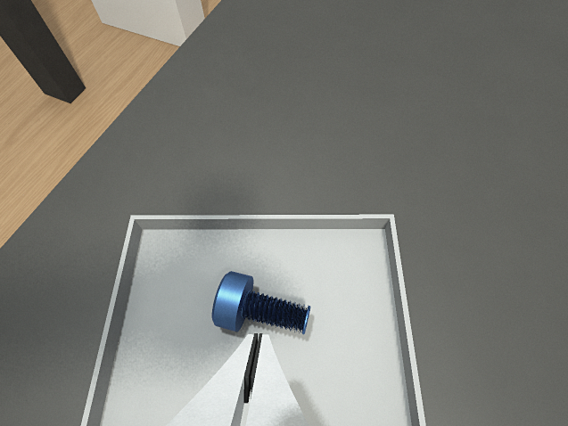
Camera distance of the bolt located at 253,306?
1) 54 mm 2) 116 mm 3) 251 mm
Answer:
3) 251 mm
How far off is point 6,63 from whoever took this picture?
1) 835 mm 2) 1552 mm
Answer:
2) 1552 mm
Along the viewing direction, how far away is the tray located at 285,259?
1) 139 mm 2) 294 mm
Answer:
2) 294 mm
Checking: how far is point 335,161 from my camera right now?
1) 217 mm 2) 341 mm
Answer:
2) 341 mm
